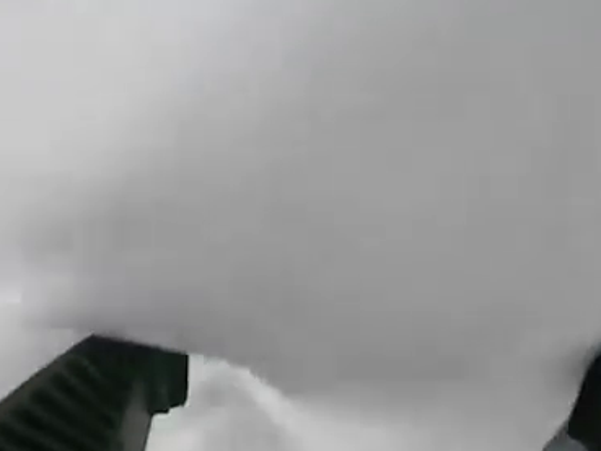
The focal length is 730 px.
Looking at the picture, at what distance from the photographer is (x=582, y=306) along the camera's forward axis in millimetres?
140

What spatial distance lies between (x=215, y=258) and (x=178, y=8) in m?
0.048

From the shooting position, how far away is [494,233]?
0.130 meters

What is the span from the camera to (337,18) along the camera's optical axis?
10.6 centimetres

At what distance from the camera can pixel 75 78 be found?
0.113m

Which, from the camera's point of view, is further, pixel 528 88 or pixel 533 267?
pixel 533 267

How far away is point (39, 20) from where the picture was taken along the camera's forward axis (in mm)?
107

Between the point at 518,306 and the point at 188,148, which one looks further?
the point at 518,306

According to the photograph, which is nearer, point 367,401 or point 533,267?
point 533,267

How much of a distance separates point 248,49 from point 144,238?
43 mm

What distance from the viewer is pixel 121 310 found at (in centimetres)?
14.4

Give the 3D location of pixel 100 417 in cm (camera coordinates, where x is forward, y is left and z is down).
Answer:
(9.8, 2.7, 2.6)

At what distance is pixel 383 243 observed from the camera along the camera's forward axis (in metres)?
0.132

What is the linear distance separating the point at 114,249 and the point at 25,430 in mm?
48

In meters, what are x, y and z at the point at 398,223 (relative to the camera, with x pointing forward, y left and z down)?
(0.129, -0.017, 0.000)

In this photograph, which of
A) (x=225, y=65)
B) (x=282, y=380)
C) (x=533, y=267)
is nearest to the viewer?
(x=225, y=65)

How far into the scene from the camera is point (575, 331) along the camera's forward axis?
0.144m

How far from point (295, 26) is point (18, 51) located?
43 millimetres

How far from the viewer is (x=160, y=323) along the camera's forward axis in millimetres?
145

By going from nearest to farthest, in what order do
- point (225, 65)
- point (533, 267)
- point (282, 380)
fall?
point (225, 65) → point (533, 267) → point (282, 380)

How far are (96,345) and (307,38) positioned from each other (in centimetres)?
5.6

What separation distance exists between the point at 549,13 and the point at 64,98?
0.242ft

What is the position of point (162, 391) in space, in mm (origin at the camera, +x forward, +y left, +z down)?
(117, 22, 27)
